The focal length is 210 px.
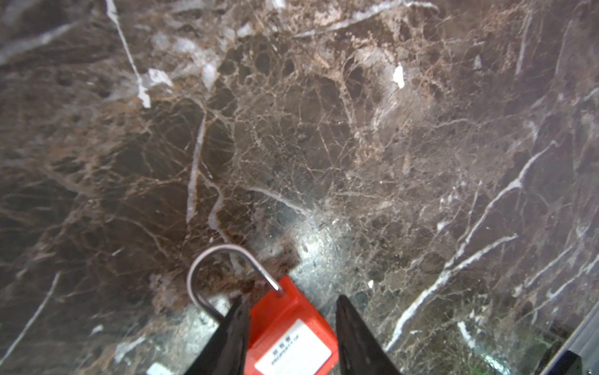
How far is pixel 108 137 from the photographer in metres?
0.08

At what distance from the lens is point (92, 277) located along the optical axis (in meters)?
0.09

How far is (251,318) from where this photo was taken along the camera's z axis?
0.10 meters

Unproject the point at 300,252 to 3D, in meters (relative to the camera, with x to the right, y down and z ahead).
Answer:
(0.005, 0.033, 0.116)

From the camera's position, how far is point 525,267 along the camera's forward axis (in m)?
0.20

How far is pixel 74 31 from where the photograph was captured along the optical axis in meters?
0.07

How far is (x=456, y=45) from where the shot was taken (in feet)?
0.44

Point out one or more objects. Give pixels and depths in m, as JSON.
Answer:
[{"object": "steel shackle", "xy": [223, 247], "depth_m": 0.102}]

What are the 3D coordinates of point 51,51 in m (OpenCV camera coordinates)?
(-0.084, -0.044, 0.073)

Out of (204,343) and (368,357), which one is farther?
(204,343)

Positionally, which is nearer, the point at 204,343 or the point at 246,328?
the point at 246,328

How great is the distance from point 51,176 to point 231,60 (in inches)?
3.15

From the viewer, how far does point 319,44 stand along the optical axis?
0.10m

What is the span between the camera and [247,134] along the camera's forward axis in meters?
0.10

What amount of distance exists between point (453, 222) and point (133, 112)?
203mm

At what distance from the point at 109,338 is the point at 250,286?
2.44 inches

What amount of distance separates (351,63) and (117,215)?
0.13 metres

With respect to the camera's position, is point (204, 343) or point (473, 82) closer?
point (204, 343)
